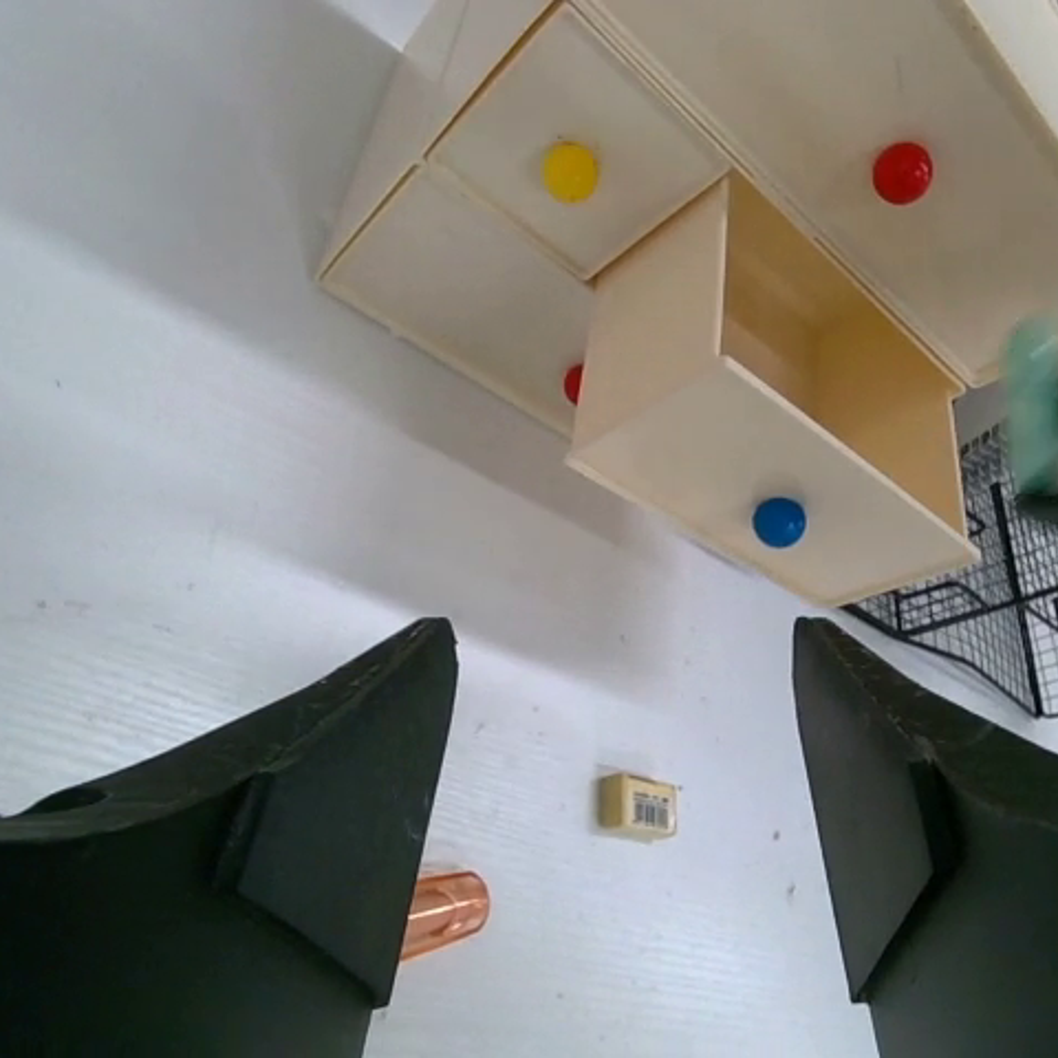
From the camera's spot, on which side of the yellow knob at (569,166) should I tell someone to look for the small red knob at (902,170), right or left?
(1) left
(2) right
2
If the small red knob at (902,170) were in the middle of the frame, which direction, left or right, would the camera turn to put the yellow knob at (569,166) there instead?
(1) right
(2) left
2
